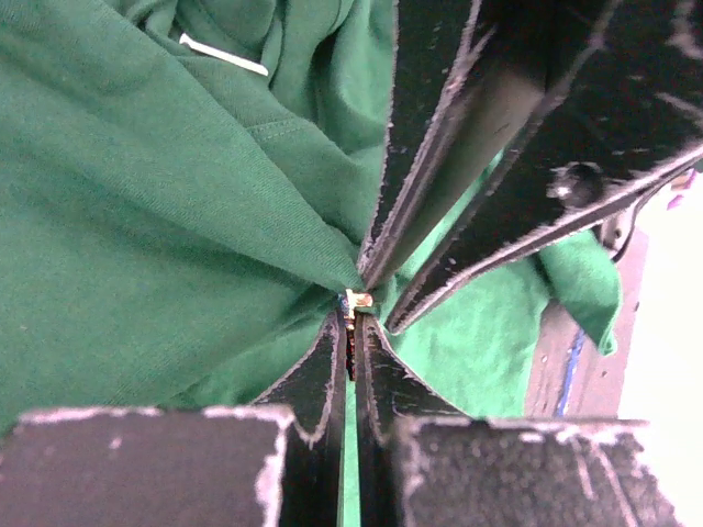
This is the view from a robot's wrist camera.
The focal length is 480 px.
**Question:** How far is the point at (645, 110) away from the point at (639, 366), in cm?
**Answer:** 30.9 centimetres

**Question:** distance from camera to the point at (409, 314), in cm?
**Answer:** 13.4 centimetres

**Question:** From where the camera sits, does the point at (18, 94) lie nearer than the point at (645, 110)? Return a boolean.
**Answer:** False

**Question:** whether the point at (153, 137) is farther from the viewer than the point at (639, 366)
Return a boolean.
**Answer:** False

